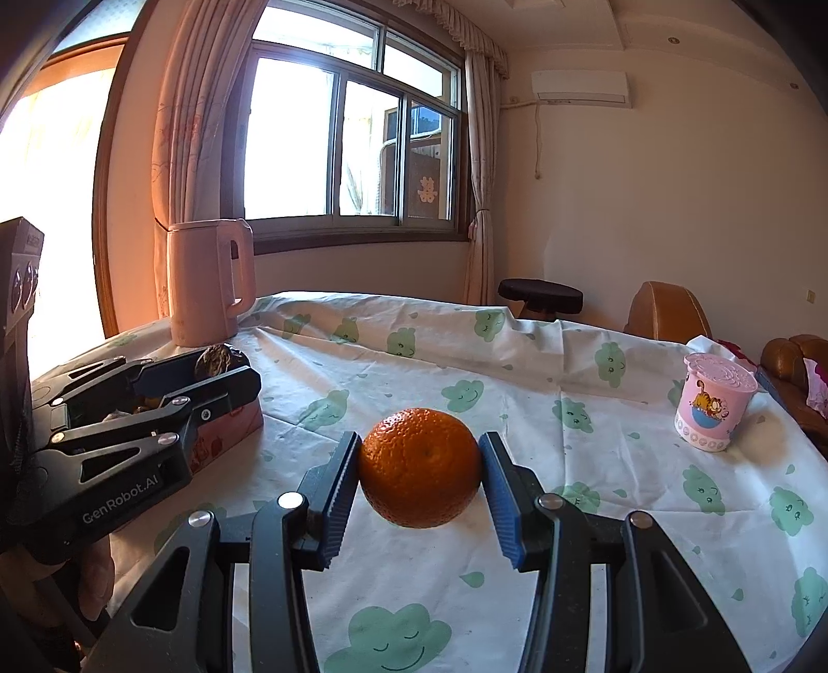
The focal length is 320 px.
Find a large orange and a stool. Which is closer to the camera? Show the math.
Large orange: at (418, 456), depth ≈ 10.0 cm
Stool: at (542, 297), depth ≈ 189.4 cm
Compare the depths: 10.0 < 189.4
Closer to the camera: large orange
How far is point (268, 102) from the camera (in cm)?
98.6
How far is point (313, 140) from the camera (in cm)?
126.4
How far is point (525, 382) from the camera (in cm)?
37.1
